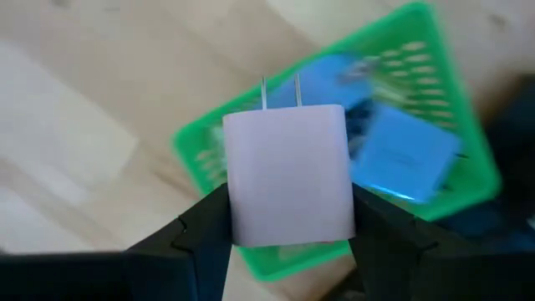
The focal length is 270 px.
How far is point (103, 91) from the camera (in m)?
0.212
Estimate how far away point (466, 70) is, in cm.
18.7
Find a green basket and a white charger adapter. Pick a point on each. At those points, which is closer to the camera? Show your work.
Green basket: pixel (402, 40), depth ≈ 15.0 cm
White charger adapter: pixel (290, 189), depth ≈ 8.4 cm
Compare the depths: 8.4 < 15.0
Closer to the camera: white charger adapter
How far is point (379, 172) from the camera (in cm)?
14.8
